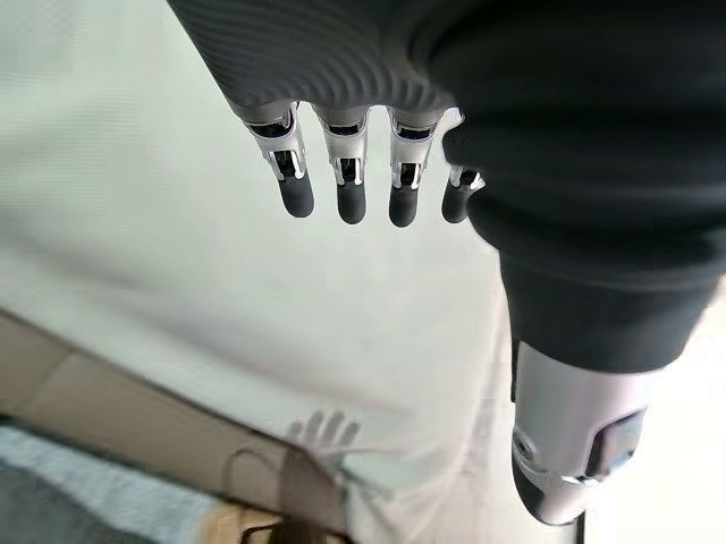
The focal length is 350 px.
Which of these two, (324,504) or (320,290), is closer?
(320,290)

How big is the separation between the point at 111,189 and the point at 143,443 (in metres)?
0.278

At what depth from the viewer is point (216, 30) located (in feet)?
0.215

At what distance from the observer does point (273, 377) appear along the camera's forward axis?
14.63 inches

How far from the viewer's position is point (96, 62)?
0.784ft

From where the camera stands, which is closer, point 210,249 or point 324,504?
point 210,249

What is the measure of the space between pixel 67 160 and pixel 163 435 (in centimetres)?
29.1

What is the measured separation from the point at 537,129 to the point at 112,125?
0.302 m

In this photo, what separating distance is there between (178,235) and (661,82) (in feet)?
1.008

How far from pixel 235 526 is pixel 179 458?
241 millimetres

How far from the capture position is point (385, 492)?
0.483m

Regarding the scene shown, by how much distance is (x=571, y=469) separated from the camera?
6.5 centimetres

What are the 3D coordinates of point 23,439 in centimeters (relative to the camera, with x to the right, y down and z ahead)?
(-47.5, 20.2, 47.9)

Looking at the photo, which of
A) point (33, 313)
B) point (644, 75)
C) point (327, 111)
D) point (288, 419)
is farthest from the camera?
point (288, 419)

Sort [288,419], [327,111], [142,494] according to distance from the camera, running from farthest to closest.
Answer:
[142,494] > [288,419] > [327,111]

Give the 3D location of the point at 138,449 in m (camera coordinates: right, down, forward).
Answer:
(-0.251, 0.171, 0.384)

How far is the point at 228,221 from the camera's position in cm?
29.7

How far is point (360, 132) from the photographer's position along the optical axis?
0.129 m

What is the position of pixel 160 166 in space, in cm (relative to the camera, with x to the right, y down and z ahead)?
(-15.9, -9.4, 26.8)

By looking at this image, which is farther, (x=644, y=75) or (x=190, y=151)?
(x=190, y=151)

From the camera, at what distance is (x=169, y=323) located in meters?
0.318

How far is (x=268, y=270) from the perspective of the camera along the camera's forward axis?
32.0 centimetres

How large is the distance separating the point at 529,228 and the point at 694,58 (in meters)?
0.025
